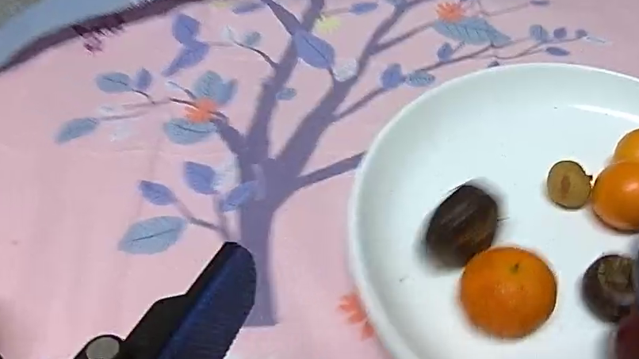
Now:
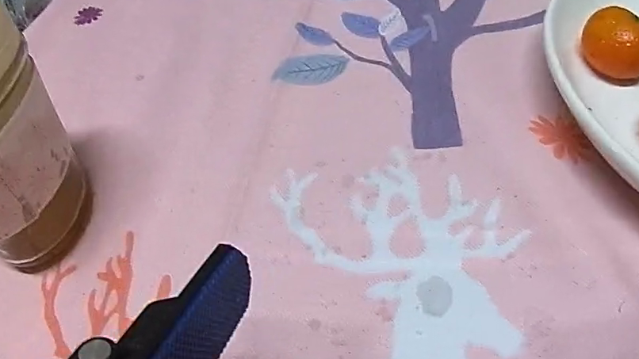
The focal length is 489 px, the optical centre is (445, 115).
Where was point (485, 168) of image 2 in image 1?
[297, 349]
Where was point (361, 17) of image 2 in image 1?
[200, 167]
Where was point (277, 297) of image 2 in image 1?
out of view
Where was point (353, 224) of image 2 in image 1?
out of view
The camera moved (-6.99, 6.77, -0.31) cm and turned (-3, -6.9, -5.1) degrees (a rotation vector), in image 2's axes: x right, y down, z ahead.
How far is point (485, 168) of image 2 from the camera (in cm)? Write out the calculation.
In image 1: (297, 349)
Lens distortion: too large to triangulate
Depth ~ 21.5 cm
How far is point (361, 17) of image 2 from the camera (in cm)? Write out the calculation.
In image 1: (200, 167)
Lens distortion: too large to triangulate
Depth ~ 30.2 cm
